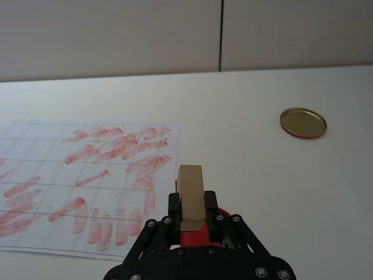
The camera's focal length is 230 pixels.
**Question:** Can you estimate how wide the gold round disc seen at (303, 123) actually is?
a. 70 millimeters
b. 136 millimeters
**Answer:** a

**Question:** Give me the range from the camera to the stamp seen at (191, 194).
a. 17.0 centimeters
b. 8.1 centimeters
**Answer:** a

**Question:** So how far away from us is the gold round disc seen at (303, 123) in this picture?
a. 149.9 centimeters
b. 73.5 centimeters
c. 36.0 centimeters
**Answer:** c

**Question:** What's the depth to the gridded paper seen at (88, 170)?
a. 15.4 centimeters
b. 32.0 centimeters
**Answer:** b

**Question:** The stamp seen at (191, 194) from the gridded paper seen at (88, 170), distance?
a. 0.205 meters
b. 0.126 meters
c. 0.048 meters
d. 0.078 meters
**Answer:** a

